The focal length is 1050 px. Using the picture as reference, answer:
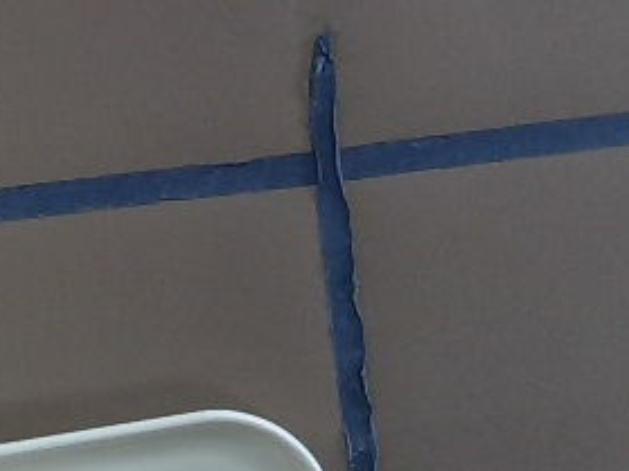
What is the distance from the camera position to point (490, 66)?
0.318m

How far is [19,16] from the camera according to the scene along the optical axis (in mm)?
298

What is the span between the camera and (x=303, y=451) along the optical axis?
29.9cm

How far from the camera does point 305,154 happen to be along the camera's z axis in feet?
1.020

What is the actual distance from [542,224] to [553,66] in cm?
4.7

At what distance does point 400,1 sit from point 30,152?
0.117 meters

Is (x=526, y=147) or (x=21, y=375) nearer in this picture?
(x=21, y=375)

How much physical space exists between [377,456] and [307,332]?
0.140ft

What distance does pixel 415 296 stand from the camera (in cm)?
31.6

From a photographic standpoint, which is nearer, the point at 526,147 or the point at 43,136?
the point at 43,136

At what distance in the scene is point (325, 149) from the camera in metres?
0.312

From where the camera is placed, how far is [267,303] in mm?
310

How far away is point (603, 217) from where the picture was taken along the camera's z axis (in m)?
0.324

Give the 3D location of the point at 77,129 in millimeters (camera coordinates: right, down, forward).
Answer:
(-69, -31, 301)

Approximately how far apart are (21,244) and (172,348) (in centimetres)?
5.4

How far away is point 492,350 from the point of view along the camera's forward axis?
320 mm

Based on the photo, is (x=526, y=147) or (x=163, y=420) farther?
(x=526, y=147)

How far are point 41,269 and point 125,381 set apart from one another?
0.041 metres

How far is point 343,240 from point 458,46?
0.217ft

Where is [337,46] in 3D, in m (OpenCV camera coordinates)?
(0.006, -0.055, 0.312)

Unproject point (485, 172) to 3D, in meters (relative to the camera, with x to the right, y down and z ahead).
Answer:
(0.050, -0.019, 0.319)
